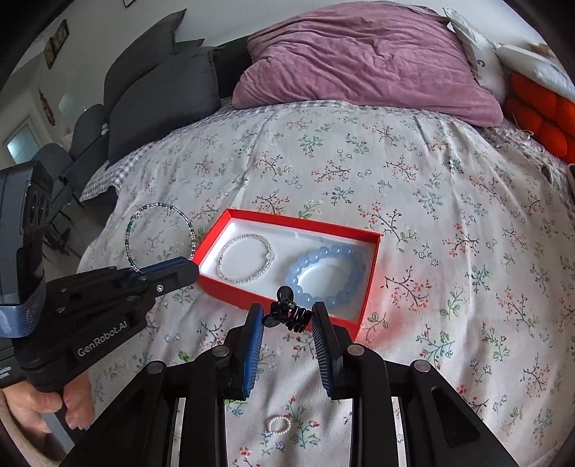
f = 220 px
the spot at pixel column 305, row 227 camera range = 9 inches
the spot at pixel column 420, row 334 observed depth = 7 inches
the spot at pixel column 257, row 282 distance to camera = 8 inches
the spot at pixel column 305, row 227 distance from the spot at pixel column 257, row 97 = 21 inches
